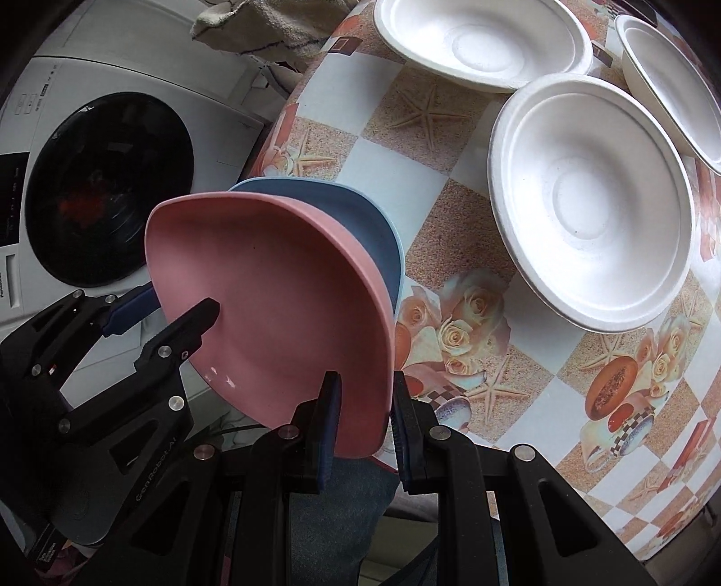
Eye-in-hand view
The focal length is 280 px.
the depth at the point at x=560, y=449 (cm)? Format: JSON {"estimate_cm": 21.2}
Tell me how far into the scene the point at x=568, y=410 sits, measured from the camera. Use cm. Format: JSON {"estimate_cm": 20.9}
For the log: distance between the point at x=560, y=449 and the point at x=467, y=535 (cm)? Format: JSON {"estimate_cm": 27.5}
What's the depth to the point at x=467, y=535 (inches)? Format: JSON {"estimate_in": 1.6}
